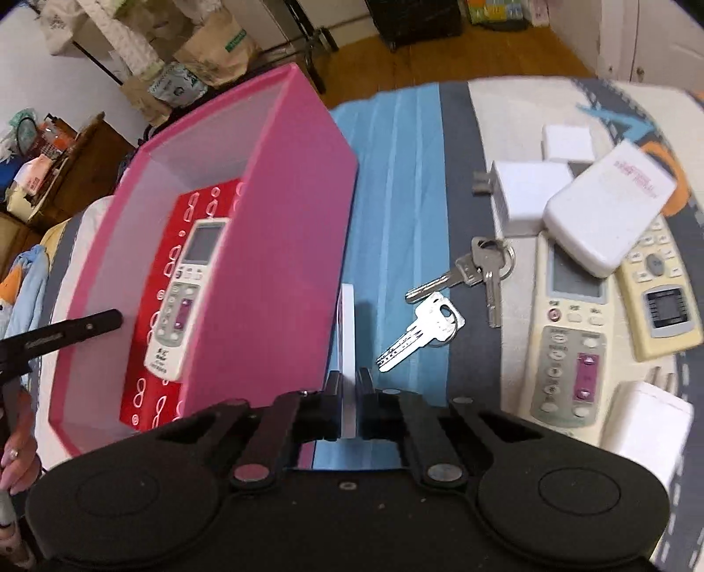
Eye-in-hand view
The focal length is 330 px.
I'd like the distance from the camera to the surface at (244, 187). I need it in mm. ~140 mm
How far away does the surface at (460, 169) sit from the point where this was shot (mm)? ~225 mm
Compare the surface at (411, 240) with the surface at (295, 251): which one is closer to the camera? the surface at (295, 251)
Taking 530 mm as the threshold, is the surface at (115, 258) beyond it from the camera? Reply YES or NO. NO
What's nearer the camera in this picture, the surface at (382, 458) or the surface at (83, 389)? the surface at (382, 458)
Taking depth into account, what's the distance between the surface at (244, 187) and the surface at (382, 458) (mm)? ~163 mm
